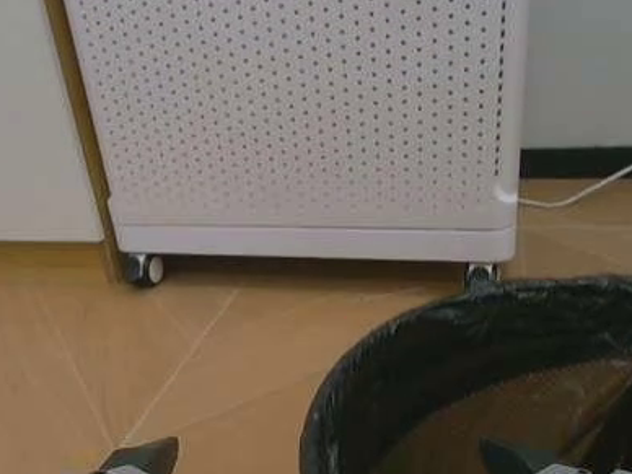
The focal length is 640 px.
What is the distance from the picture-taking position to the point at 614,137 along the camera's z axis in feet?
3.880

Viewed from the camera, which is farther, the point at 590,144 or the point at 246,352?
the point at 590,144

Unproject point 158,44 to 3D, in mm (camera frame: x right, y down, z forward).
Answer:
(-190, -230, 794)

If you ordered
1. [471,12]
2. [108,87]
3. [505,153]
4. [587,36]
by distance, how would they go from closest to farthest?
[471,12], [505,153], [108,87], [587,36]

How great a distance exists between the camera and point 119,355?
0.777 meters

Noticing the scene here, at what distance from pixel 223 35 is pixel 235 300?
0.344 metres

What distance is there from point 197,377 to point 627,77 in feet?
2.943

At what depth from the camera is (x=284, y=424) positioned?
636 millimetres

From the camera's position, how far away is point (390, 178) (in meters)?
0.790

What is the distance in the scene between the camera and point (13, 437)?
64.2cm

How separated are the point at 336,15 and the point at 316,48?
41 millimetres

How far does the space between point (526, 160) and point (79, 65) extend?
801 mm

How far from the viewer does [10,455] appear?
0.617 metres

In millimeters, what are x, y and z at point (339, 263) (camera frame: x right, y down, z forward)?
(35, 41, 968)

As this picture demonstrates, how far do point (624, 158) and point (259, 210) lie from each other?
0.719m

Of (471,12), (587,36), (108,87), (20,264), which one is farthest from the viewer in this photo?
(587,36)

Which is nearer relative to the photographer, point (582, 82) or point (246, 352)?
point (246, 352)

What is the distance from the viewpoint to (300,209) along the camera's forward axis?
837 mm

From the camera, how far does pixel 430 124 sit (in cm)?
75.3

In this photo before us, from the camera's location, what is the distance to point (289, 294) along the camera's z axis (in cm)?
89.5

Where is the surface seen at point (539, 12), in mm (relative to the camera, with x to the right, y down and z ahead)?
(377, -376, 1132)

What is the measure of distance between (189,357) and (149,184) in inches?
10.04

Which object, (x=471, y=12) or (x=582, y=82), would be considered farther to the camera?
(x=582, y=82)
